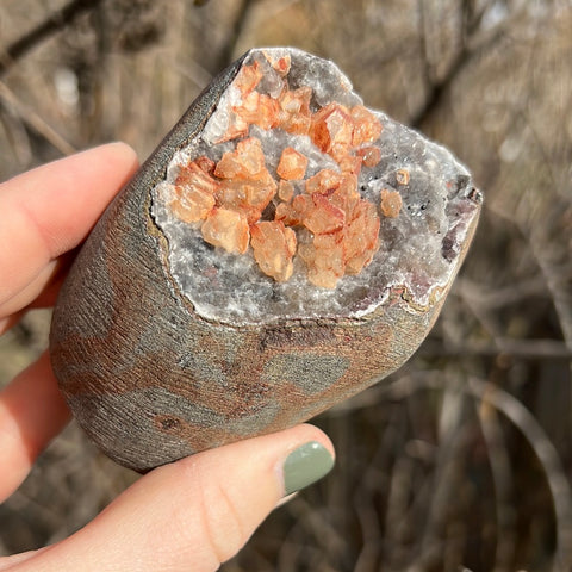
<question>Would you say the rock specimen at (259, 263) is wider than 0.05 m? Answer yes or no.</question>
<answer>Yes</answer>
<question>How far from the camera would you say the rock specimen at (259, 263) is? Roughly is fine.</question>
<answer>Approx. 0.20 m</answer>
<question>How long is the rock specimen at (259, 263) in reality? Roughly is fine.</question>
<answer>Approx. 0.10 m</answer>
